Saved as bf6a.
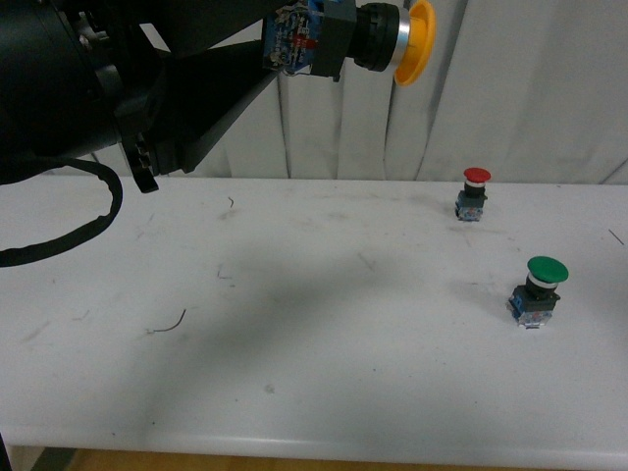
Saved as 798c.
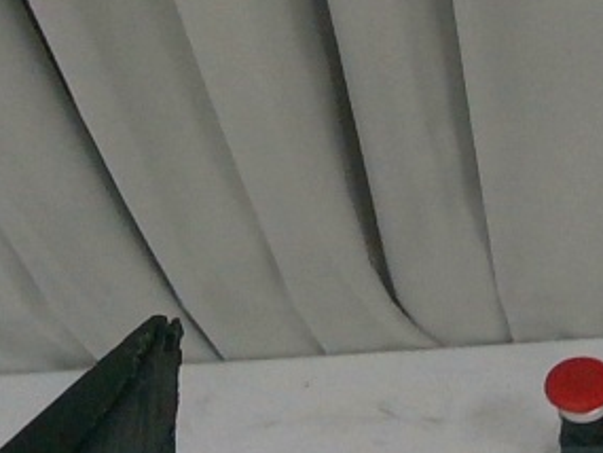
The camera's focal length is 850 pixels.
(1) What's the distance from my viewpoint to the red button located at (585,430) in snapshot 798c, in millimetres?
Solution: 463
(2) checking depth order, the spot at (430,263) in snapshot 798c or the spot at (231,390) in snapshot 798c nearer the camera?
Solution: spot at (430,263) in snapshot 798c
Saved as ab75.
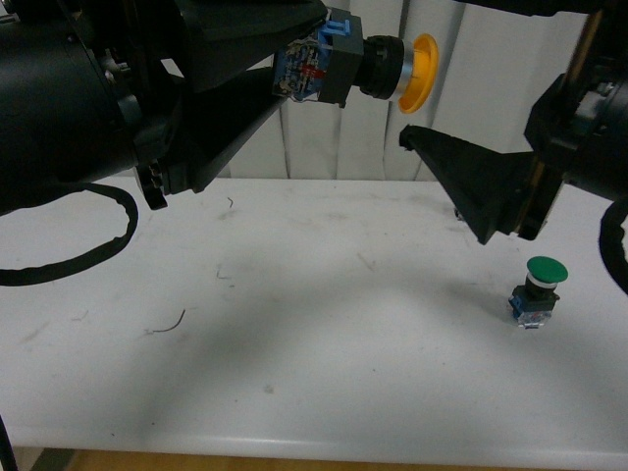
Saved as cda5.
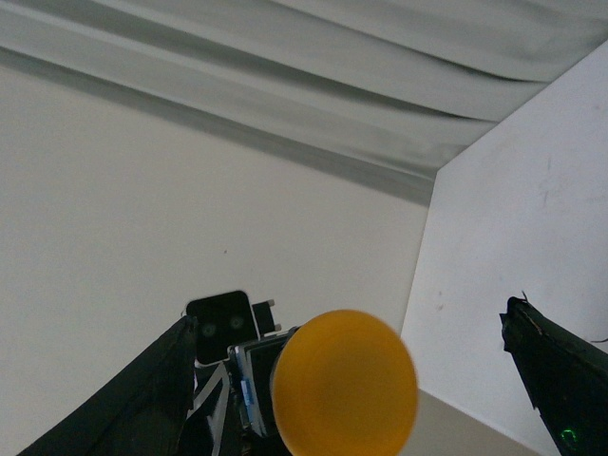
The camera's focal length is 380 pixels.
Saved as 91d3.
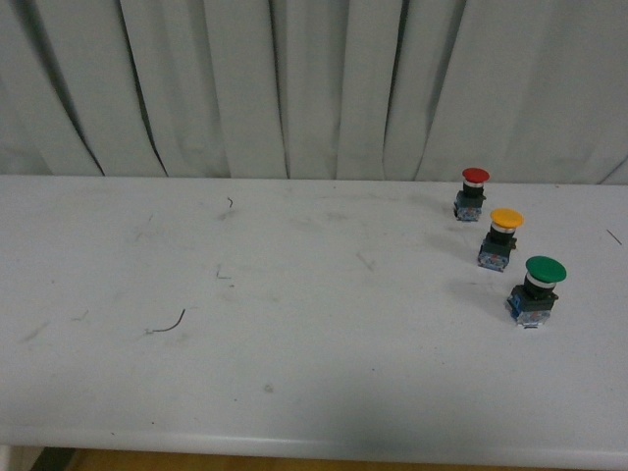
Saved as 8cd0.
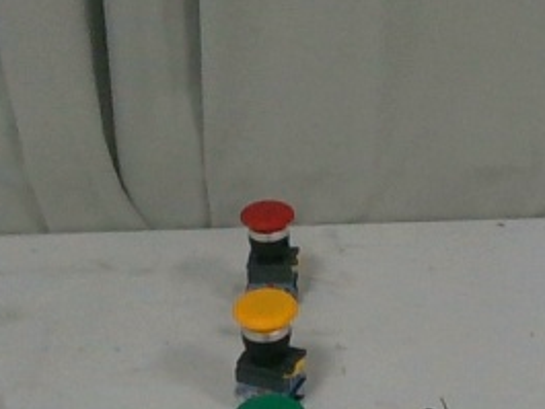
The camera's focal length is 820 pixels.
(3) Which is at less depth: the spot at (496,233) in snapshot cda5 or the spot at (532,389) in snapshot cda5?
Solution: spot at (532,389) in snapshot cda5
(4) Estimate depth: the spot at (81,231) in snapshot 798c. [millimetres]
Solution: 629
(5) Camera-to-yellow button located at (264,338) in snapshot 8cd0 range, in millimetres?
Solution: 475
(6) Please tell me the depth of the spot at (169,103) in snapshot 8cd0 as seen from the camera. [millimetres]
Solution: 636
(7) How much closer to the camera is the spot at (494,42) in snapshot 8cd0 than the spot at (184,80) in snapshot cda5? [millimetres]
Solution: 126
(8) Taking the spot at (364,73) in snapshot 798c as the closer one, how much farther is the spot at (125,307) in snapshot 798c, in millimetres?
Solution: 190
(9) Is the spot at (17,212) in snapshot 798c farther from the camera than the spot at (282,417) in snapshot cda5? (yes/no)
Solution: yes
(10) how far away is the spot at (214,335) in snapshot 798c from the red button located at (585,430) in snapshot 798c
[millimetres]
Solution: 303
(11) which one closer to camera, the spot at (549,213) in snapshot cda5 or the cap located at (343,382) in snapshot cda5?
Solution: cap located at (343,382) in snapshot cda5
